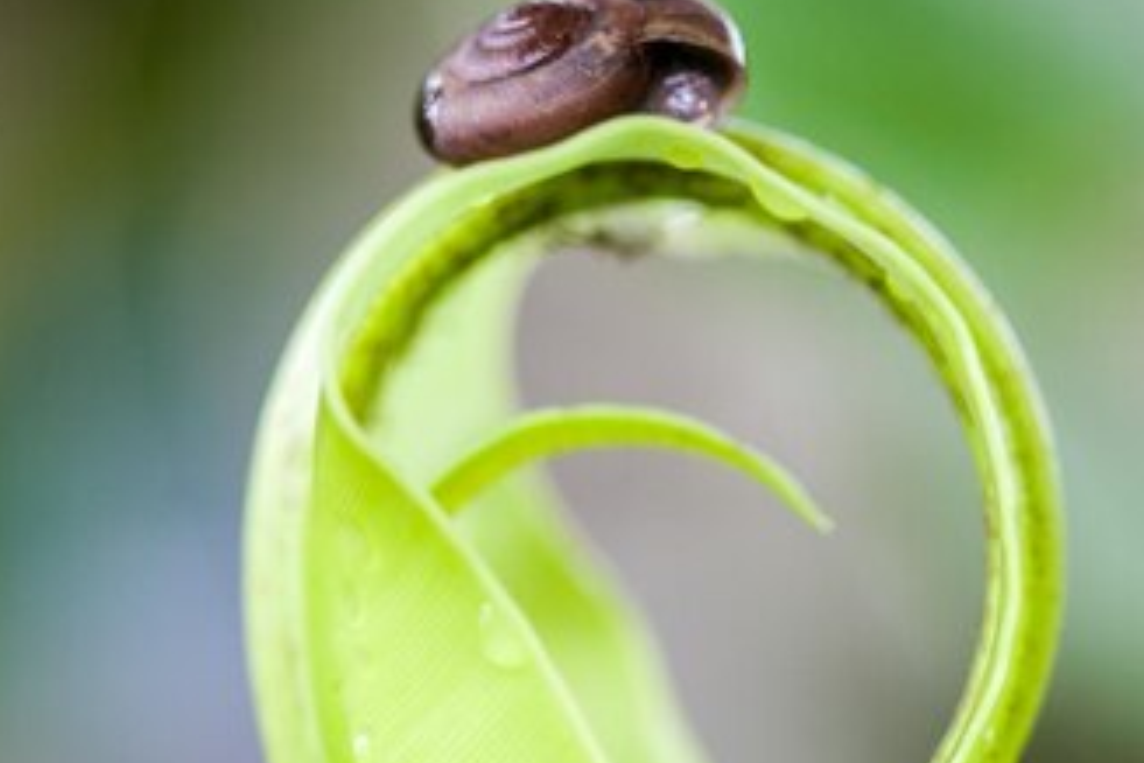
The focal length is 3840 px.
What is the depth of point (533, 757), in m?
0.156
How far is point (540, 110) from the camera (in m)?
0.169
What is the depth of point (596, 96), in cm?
16.9
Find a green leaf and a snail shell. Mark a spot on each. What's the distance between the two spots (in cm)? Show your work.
Green leaf: at (575, 740), depth ≈ 15.6 cm
Snail shell: at (582, 68), depth ≈ 17.0 cm
Offset across the image ≈ 2.9 cm
Depth offset = 17.0 − 15.6 = 1.4 cm
Distance = √(offset across the image² + depth offset²) = √(2.9² + 1.4²) = 3.2 cm
